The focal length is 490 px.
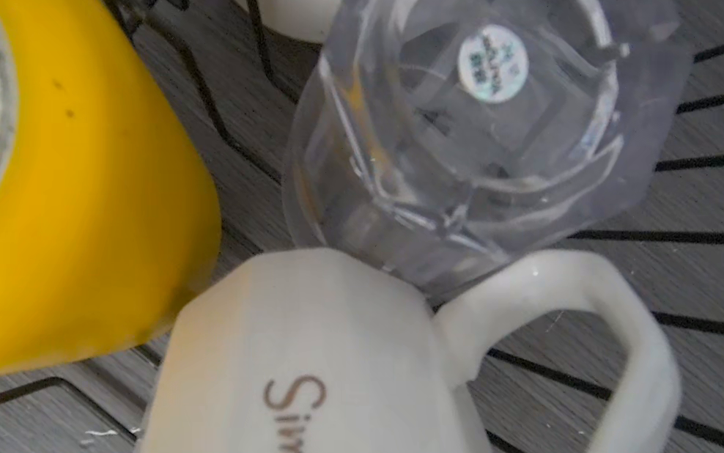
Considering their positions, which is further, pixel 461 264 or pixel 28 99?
pixel 461 264

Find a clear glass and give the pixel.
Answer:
(481, 93)

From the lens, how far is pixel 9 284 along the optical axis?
68mm

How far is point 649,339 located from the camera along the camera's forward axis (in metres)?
0.08

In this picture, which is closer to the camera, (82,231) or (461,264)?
(82,231)

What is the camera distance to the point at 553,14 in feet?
0.30

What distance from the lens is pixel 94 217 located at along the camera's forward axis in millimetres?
76

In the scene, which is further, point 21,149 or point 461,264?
point 461,264

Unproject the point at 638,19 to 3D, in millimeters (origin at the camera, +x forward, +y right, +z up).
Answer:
(95, 46, 32)

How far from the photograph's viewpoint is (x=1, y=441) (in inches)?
6.66

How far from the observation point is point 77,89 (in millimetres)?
75

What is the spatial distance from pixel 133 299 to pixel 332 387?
0.184 feet

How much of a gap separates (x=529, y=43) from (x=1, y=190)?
86mm

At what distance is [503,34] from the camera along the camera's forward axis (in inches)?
3.58

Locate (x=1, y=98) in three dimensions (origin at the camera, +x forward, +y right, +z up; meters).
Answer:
(0.069, -0.051, 0.017)

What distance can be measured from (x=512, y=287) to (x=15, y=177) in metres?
0.08

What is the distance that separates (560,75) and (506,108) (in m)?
0.01

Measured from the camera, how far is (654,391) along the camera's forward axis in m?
0.07
